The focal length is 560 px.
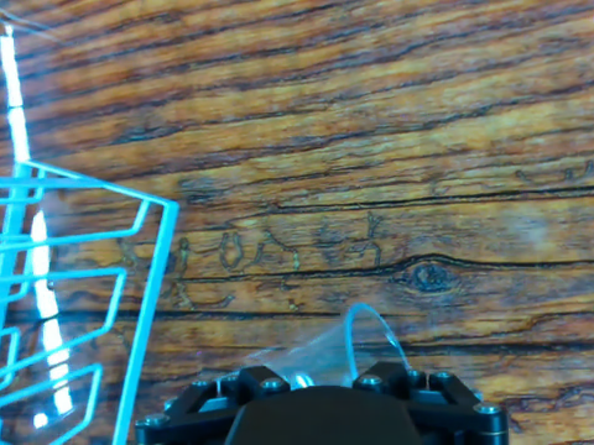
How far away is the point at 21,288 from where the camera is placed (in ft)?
1.483

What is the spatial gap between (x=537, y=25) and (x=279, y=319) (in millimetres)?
251

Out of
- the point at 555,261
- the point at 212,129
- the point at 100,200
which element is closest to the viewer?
the point at 555,261

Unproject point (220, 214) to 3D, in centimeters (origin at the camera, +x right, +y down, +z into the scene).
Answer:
(-5.4, -0.6, 40.2)

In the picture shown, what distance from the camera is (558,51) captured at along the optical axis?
1.079 feet

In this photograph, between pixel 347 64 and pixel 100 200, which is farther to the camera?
pixel 100 200

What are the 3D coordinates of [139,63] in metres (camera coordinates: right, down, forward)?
(-0.114, -0.116, 0.416)

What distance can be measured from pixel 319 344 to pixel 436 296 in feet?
0.280

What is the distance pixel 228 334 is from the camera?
40.4 cm

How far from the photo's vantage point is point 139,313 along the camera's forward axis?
0.425 m

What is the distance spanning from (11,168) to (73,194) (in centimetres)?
6.0

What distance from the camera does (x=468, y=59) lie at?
13.59 inches

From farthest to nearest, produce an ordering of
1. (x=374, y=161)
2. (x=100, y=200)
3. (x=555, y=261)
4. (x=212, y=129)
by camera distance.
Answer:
(x=100, y=200), (x=212, y=129), (x=374, y=161), (x=555, y=261)

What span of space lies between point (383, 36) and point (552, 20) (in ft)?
0.334

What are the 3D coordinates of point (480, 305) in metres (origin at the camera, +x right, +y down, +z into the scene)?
(0.117, 0.053, 0.349)

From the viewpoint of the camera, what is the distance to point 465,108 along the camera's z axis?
1.138 ft

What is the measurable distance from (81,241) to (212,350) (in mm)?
133

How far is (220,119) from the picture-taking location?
1.307ft

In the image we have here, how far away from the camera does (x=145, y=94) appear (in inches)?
16.37

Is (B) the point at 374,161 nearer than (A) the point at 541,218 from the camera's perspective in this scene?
No

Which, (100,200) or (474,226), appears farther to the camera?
(100,200)

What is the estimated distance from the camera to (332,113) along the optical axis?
0.373 meters

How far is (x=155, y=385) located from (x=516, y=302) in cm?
26.6
